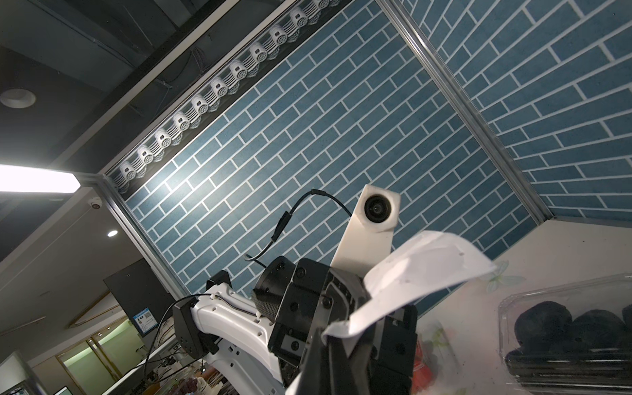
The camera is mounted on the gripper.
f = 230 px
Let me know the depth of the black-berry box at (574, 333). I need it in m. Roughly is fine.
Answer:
Its depth is about 0.31 meters.
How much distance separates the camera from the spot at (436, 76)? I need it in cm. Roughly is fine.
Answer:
Around 69 centimeters.
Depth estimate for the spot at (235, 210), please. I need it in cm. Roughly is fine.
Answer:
It's roughly 74 centimeters from the lens.
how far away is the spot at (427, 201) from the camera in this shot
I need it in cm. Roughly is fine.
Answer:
About 71 centimeters.
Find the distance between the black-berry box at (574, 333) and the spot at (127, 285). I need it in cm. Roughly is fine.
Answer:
Around 110 centimeters.
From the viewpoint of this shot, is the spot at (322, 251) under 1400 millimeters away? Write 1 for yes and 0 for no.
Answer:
1
